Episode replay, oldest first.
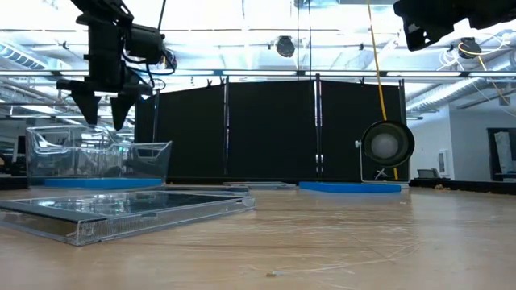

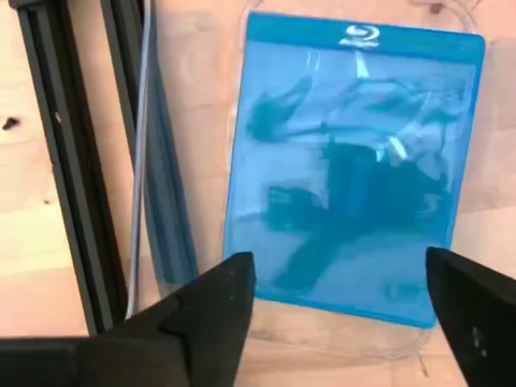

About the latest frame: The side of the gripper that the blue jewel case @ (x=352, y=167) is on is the right.
